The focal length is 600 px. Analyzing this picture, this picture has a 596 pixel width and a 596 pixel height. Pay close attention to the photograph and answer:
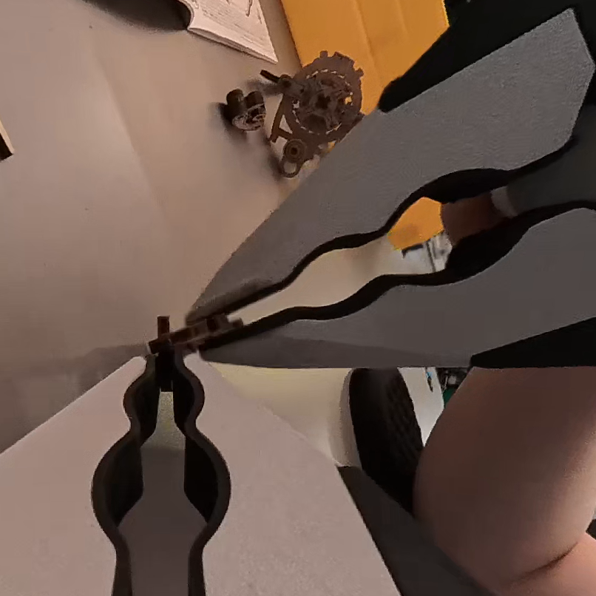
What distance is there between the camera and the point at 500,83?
0.493 ft

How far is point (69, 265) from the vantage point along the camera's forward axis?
0.159 m

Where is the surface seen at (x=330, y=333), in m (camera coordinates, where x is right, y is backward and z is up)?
(0.006, -0.147, -0.010)

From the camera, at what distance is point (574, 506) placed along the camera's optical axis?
1.141 feet

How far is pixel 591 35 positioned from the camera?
0.496 feet

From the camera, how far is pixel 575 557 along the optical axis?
37.7 centimetres

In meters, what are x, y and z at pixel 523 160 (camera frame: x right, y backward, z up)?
(0.046, -0.151, 0.027)

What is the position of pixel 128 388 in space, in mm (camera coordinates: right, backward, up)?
(-33, -110, -18)

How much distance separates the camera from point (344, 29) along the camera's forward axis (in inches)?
19.80

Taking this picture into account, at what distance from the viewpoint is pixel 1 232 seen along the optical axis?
13.9 centimetres

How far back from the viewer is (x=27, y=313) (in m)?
0.138

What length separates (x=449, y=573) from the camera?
0.256 feet
